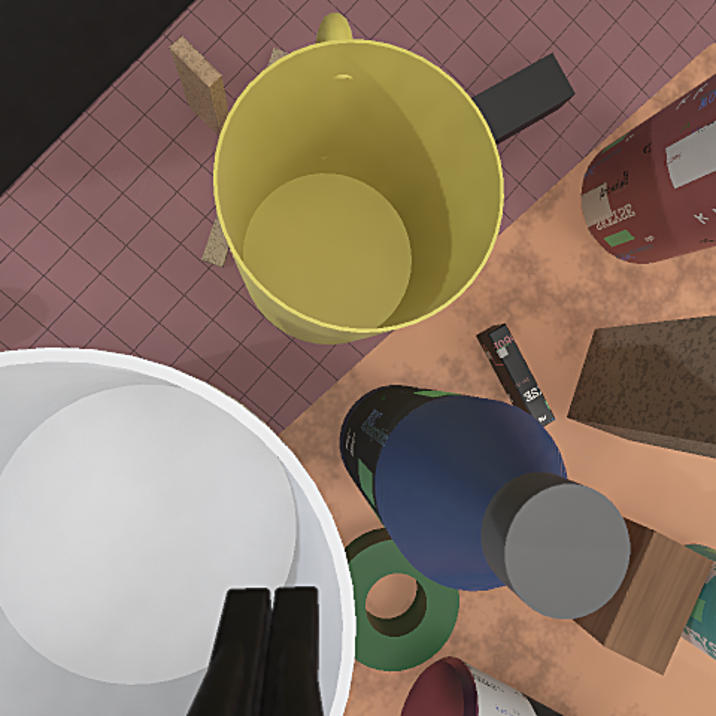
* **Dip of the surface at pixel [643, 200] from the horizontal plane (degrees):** 90
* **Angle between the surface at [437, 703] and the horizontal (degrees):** 90
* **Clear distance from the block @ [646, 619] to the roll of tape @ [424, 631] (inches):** 2.7
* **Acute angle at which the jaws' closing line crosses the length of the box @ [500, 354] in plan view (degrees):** 62
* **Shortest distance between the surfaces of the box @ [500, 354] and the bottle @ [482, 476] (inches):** 1.5
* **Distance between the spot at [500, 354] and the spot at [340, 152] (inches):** 5.1
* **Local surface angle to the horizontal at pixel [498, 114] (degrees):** 0
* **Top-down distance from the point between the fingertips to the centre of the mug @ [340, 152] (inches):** 4.0
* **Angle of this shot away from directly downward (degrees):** 9
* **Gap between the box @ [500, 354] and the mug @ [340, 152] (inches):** 1.8
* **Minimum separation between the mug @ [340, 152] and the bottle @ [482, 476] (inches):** 1.1
